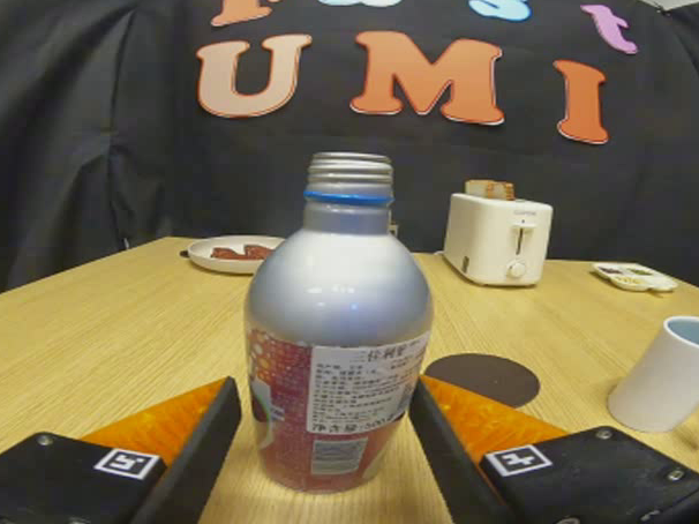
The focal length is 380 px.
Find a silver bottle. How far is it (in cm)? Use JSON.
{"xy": [336, 330], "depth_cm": 11.2}
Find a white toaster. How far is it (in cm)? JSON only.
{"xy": [497, 238], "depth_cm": 49.1}
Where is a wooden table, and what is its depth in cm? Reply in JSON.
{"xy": [50, 365], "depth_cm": 26.3}
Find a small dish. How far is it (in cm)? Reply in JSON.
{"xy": [636, 276], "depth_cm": 50.7}
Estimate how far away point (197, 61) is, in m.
0.88
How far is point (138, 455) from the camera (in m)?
0.08
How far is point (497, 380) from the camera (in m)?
0.28
